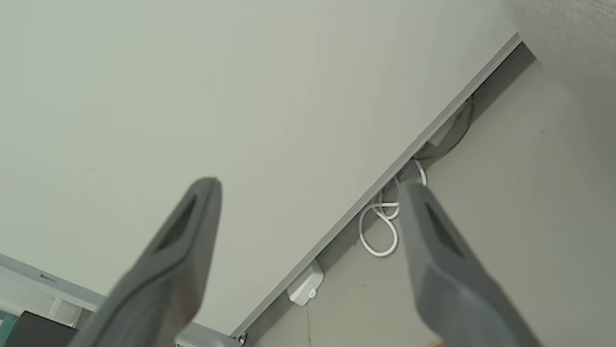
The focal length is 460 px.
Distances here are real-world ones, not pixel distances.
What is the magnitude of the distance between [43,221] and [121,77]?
1.112 ft

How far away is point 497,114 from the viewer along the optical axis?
79.8 cm

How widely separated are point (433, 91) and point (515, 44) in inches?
6.13

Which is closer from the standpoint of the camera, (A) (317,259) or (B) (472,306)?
(B) (472,306)

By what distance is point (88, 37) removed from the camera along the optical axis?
2.223 ft

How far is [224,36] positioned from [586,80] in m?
0.520

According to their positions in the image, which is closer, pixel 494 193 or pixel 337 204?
pixel 494 193

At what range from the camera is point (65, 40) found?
0.676 m

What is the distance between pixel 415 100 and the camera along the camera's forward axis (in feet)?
2.586

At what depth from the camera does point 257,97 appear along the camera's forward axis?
0.756m

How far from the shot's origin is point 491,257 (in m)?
0.659

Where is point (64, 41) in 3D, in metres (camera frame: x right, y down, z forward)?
(-0.371, -0.201, 0.677)

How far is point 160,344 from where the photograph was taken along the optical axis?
0.073m

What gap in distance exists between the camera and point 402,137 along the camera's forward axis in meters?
0.827

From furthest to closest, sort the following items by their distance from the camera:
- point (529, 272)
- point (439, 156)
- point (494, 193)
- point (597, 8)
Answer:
1. point (439, 156)
2. point (494, 193)
3. point (529, 272)
4. point (597, 8)

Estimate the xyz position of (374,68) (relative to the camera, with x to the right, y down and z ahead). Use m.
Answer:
(0.111, -0.176, 0.750)

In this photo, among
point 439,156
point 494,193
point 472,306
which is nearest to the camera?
point 472,306

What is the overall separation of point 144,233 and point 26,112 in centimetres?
30.1

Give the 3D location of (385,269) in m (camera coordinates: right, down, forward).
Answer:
(0.145, 0.180, 0.845)

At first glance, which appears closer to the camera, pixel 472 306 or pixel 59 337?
pixel 472 306

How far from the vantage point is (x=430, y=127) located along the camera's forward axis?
2.695ft

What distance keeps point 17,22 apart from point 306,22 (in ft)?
1.409

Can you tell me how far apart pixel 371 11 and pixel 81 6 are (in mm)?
434
